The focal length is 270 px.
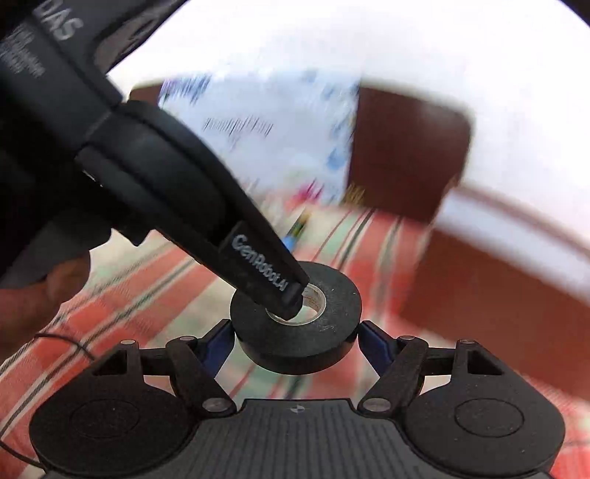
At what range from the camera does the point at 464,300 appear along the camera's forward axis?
0.184 metres

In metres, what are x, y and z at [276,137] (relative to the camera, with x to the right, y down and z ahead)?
(-0.043, -0.229, 0.481)

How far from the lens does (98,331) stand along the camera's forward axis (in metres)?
0.172

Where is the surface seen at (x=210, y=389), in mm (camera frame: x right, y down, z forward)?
(-23, 34, 62)

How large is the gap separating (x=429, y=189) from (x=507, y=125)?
0.206 meters

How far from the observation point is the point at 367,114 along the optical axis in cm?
41.0

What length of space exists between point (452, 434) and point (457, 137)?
469mm

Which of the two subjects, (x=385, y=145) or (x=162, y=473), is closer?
(x=162, y=473)

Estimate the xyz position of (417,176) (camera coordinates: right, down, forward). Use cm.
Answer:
(20.2, -14.0, 42.3)

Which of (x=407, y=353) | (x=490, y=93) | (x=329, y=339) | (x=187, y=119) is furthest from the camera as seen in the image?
(x=187, y=119)

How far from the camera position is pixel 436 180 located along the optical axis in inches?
16.26

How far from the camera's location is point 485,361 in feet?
0.229

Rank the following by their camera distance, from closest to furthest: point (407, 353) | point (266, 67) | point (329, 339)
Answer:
point (407, 353) < point (329, 339) < point (266, 67)

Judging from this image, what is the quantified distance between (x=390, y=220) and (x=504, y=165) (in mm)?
251

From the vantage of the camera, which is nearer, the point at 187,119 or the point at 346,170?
the point at 346,170

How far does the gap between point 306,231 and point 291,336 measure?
10.53 inches

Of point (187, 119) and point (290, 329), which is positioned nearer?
point (290, 329)

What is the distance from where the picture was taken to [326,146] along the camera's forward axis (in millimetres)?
459

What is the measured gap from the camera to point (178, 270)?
263 mm

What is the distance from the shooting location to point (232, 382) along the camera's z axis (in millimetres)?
164

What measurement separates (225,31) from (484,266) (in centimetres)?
63.9

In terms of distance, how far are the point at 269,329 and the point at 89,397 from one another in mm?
83

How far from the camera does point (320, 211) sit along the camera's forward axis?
437 millimetres
